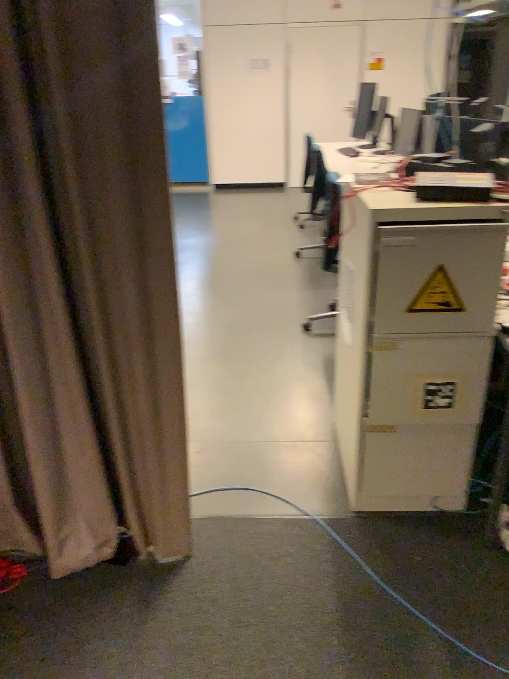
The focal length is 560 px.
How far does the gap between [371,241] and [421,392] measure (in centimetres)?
52

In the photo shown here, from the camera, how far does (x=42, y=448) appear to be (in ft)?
5.41

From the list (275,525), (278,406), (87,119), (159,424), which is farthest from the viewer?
(278,406)

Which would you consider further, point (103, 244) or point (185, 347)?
point (185, 347)

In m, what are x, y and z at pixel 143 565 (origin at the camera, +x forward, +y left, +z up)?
(1.86, 0.36, -0.77)

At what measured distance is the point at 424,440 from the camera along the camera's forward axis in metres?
1.94

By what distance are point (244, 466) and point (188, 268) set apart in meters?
2.78

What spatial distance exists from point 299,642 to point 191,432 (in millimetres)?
1135

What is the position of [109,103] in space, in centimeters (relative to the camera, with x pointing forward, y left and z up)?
(131, 34, 53)

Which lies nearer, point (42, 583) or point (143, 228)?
point (143, 228)

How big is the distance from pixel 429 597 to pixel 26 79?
1814 millimetres

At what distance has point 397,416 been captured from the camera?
1.87m

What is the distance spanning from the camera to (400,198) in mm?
1688

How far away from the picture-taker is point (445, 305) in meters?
1.69

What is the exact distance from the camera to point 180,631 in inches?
64.5

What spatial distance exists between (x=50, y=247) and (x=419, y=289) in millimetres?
1045

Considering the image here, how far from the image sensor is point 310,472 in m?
2.29

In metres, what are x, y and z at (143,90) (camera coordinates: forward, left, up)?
(1.32, 0.26, 0.57)

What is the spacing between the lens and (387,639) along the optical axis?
160cm

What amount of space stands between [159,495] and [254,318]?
210cm

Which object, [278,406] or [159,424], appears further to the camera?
[278,406]

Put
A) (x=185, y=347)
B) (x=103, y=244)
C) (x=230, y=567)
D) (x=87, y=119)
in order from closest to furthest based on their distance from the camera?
(x=87, y=119), (x=103, y=244), (x=230, y=567), (x=185, y=347)

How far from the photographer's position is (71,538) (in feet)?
5.84
